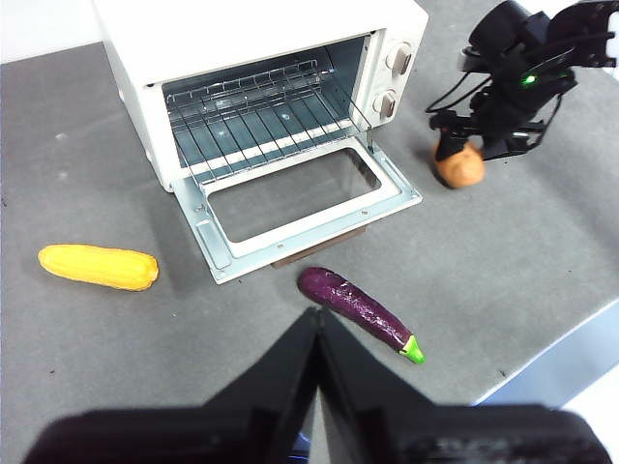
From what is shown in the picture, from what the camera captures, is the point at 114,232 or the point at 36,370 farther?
the point at 114,232

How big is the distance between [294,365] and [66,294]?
513 millimetres

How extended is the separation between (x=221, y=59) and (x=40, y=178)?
13.15 inches

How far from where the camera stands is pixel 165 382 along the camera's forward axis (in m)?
0.475

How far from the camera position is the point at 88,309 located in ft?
1.668

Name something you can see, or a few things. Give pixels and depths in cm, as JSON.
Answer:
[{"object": "oven", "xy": [242, 29], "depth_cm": 48.0}, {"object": "potato", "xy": [458, 168], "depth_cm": 62.8}]

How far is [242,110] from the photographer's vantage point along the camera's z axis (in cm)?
66.1

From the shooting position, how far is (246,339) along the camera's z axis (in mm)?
508

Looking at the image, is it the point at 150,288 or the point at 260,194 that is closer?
the point at 150,288

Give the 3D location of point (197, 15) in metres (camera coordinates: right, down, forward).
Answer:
(-0.131, -0.240, 0.487)

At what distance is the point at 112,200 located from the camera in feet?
1.942

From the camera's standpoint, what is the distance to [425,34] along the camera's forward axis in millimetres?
874

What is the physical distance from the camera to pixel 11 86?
68.8 centimetres

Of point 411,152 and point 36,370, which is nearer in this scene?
point 36,370

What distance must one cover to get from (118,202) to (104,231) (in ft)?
0.153

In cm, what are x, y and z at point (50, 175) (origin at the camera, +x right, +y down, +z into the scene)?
(-36.4, -7.8, 60.4)

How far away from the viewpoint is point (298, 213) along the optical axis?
0.611 meters

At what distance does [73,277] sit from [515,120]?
559 millimetres
